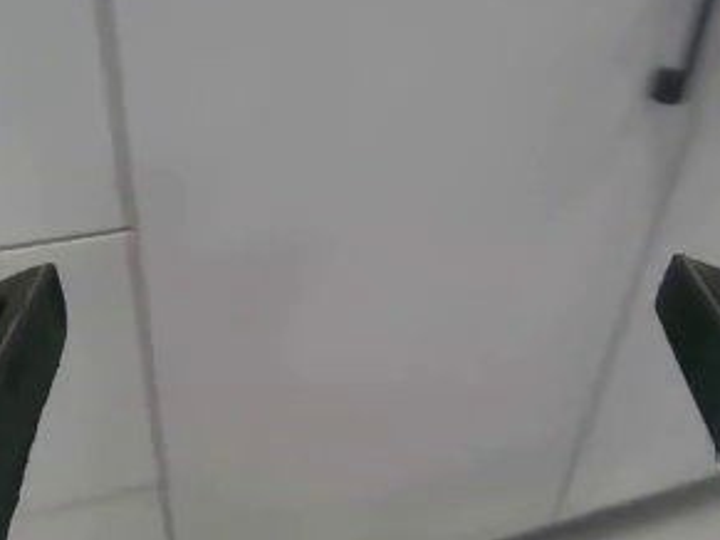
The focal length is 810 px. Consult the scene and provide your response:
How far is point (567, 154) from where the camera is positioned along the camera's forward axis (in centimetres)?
56.5

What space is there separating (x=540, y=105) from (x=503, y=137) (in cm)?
3.0

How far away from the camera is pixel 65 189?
42.7 centimetres

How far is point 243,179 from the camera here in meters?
0.468

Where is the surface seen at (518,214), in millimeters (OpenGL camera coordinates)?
(107, 38, -575)

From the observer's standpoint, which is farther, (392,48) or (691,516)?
(691,516)

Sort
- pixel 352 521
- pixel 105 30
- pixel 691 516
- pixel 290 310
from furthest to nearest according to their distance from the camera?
pixel 691 516, pixel 352 521, pixel 290 310, pixel 105 30

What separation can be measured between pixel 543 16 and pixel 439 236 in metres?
0.151

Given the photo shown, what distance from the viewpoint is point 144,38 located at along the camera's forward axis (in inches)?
15.76

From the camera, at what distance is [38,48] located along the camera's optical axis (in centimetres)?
38.2

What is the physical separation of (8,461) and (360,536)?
66.6cm

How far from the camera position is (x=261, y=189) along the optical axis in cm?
47.7

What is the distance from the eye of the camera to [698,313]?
0.120 meters

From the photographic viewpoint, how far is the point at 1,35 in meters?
0.372

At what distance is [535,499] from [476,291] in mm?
313

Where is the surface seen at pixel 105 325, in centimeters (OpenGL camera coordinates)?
(-15.8, -3.4, -48.5)

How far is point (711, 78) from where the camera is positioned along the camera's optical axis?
583mm

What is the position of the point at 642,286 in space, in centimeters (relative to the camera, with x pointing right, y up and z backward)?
(22.8, -1.4, -68.0)

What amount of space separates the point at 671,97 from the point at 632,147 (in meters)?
0.043

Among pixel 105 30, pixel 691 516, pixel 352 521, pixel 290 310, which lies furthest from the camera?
pixel 691 516

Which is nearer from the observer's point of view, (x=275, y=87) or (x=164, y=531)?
(x=275, y=87)

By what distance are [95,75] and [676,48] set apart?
0.374m

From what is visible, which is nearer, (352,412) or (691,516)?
(352,412)
